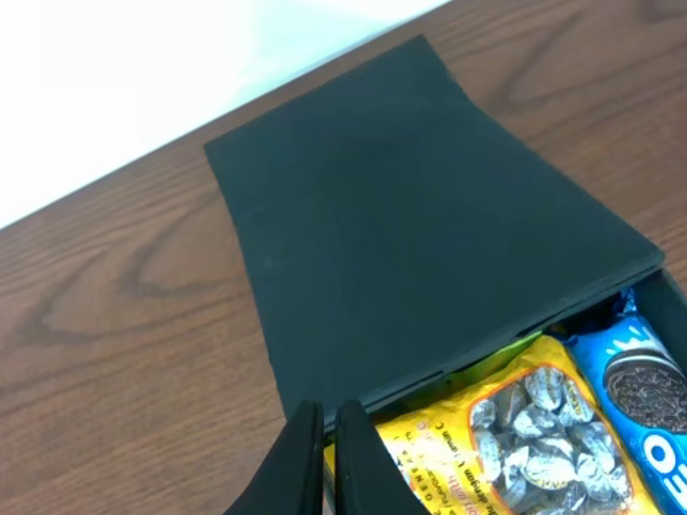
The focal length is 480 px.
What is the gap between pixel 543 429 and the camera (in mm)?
249

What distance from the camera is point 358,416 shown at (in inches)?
3.30

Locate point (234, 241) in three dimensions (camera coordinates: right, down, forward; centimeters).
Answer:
(-8.3, -1.2, 35.4)

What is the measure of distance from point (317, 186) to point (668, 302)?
0.229 metres

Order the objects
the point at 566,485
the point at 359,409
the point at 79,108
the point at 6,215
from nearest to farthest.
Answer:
the point at 359,409 < the point at 566,485 < the point at 79,108 < the point at 6,215

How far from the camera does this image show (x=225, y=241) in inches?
13.99

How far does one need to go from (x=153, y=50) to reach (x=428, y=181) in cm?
22.9

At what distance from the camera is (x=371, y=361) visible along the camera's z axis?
0.241 metres

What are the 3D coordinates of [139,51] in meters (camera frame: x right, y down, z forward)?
(-0.154, -0.155, 0.348)

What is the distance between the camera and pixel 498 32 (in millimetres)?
377

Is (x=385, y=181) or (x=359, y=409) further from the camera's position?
(x=385, y=181)

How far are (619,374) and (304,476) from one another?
238 mm

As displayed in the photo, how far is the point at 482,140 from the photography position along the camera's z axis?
1.089 ft

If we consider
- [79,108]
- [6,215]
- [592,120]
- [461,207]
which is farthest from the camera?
[6,215]

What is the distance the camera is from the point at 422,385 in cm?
23.0

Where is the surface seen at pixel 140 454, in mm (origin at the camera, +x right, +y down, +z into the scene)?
(-138, 134, 316)

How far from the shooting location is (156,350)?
33.7 cm

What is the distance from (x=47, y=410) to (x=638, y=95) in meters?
0.484

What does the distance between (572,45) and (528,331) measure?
0.251 m

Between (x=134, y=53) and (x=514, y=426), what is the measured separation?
0.359 metres

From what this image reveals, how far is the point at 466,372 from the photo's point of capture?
0.262 meters

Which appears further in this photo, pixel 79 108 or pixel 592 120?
pixel 79 108

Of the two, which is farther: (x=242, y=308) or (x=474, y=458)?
(x=242, y=308)
